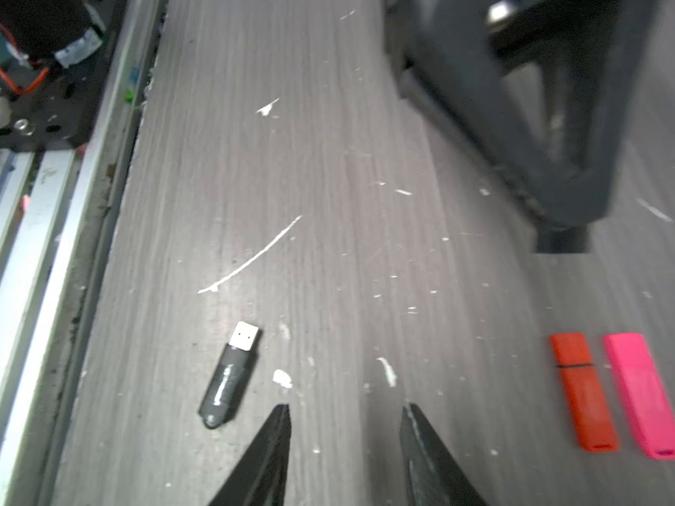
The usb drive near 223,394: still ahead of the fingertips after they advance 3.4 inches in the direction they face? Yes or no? no
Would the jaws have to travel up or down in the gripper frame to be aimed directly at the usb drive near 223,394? In the gripper's own frame, the vertical direction toward the usb drive near 223,394 is down.
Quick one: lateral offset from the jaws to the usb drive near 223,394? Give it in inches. 2.7 inches to the left to line up with the usb drive near 223,394.
